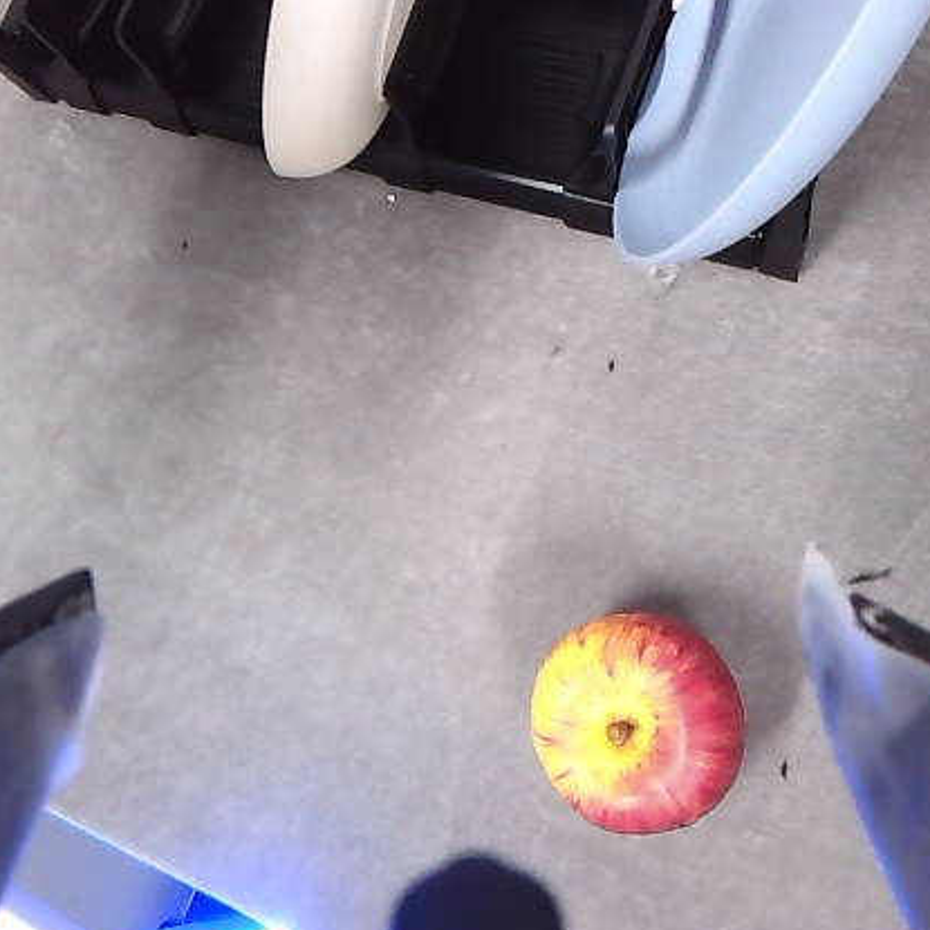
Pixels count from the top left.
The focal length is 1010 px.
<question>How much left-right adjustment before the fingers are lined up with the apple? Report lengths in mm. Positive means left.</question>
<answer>-15</answer>
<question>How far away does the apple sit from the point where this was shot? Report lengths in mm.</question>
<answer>83</answer>
